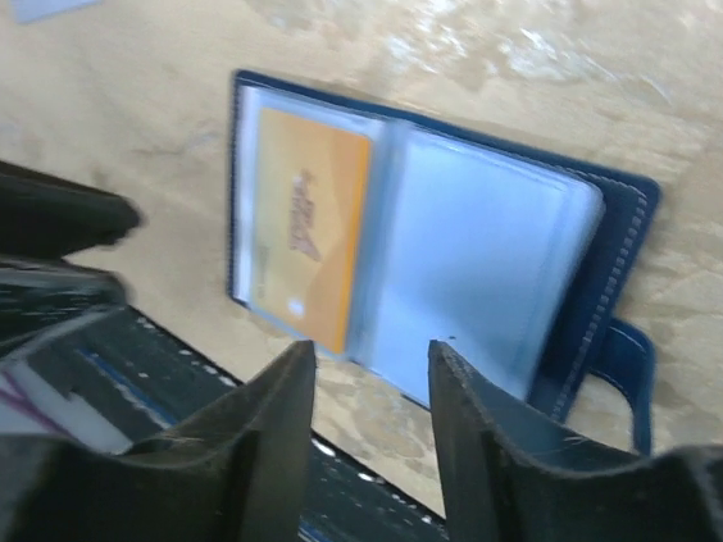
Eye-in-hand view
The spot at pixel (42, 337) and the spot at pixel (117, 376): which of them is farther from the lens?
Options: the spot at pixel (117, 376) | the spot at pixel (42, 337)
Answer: the spot at pixel (117, 376)
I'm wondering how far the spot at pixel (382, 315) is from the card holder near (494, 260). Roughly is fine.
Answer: 0.05 m
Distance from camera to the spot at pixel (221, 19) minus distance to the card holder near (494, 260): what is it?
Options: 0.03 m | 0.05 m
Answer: 0.05 m
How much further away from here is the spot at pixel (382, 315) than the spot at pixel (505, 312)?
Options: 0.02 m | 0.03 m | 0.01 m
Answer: 0.03 m
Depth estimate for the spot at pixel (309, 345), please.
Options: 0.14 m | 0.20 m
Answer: 0.14 m
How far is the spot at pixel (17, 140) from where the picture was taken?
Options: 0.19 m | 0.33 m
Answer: 0.33 m
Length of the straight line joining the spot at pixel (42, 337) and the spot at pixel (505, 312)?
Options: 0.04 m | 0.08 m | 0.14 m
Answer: 0.14 m
